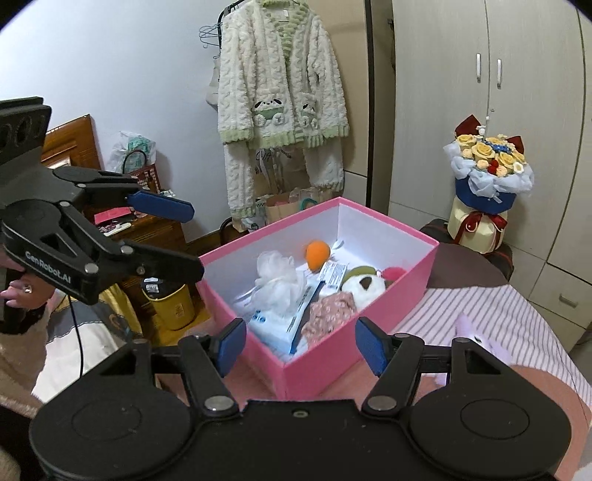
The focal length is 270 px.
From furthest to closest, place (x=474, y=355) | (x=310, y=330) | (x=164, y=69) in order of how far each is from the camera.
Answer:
1. (x=164, y=69)
2. (x=310, y=330)
3. (x=474, y=355)

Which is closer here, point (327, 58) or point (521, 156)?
point (521, 156)

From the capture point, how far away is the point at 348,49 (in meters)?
0.935

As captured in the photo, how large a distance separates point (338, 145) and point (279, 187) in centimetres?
53.0

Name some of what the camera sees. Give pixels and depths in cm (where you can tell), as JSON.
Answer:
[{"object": "orange ball", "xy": [318, 254], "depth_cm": 47.0}, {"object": "white mesh puff", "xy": [277, 283]}, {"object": "white plush", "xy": [360, 288], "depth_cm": 35.9}, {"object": "box", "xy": [325, 354], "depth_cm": 25.9}, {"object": "pink floral cloth", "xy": [327, 314], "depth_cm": 32.5}]

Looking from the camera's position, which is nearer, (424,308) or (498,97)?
(424,308)

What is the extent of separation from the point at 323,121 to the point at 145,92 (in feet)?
3.107

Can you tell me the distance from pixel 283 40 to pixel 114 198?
1033mm

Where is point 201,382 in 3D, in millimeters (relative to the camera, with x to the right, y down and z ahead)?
(-25, 31, 63)

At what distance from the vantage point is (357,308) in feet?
1.151

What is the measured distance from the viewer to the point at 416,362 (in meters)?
0.076

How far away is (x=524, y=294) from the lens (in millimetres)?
816

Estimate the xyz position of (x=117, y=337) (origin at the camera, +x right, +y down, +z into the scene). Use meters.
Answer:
(-0.614, 0.257, 0.757)

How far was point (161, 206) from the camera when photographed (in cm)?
20.0

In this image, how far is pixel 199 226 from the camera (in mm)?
1670

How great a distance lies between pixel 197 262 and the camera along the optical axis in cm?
15.9

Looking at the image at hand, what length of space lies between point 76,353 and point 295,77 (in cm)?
123.6

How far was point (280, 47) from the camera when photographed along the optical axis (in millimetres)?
811
